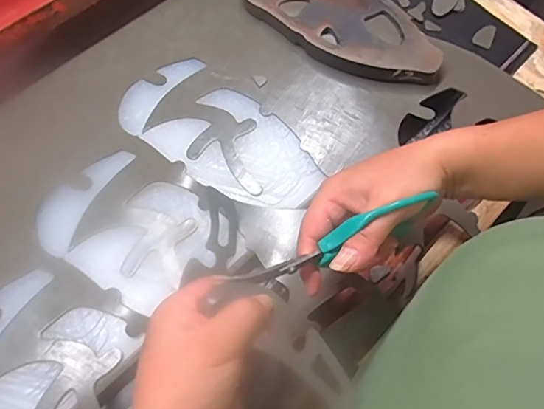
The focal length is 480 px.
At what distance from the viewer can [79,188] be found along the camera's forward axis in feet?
1.521

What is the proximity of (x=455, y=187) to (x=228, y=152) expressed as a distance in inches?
9.00

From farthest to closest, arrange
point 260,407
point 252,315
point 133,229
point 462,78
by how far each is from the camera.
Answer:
point 462,78
point 133,229
point 260,407
point 252,315

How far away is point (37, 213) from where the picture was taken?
457 mm

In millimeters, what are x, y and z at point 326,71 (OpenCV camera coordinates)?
(60, -148, 515)

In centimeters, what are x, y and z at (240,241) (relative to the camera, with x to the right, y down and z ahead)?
(-2.8, 3.2, 45.0)

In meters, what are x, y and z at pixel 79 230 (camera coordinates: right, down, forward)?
(-0.172, 0.022, 0.451)

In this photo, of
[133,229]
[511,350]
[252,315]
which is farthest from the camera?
[133,229]

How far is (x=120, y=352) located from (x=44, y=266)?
10.3 cm

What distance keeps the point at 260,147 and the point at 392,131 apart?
0.137 metres

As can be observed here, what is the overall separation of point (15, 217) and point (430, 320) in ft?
1.225

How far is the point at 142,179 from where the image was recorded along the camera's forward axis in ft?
1.511

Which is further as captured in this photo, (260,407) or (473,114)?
(473,114)

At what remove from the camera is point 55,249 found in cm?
44.5

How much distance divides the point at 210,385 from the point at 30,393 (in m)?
0.208

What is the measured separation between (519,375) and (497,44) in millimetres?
490

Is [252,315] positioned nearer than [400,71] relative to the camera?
Yes

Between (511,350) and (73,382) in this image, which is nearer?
(511,350)

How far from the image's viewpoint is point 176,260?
0.442 m

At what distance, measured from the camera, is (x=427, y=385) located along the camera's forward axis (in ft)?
0.826

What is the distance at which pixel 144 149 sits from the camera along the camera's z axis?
1.549 ft

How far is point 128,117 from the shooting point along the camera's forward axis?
0.491 m

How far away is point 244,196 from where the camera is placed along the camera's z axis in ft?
1.514
